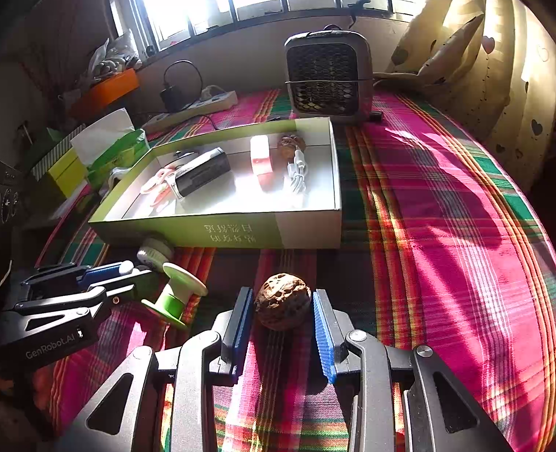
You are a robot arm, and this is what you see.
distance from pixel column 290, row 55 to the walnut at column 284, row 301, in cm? Roughly 29.0 centimeters.
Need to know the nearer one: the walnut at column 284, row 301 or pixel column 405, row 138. The walnut at column 284, row 301.
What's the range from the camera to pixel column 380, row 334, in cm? Roughly 10.4 centimeters.
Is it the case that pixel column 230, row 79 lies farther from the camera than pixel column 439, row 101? Yep.
